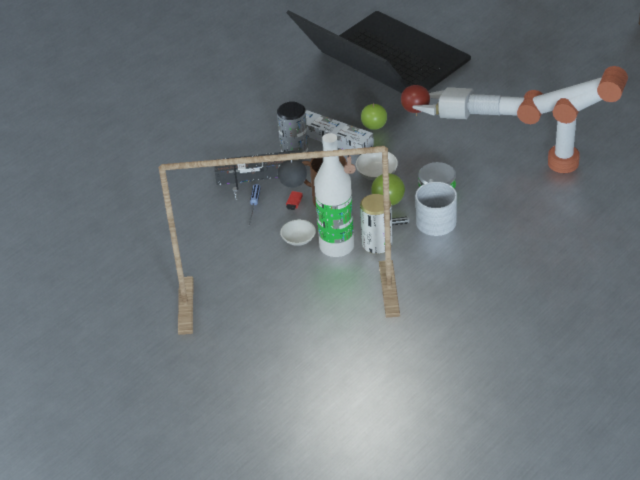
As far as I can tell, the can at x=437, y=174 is 10 feet from the camera.
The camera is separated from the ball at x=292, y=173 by 9 feet.
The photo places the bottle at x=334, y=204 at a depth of 10 feet.
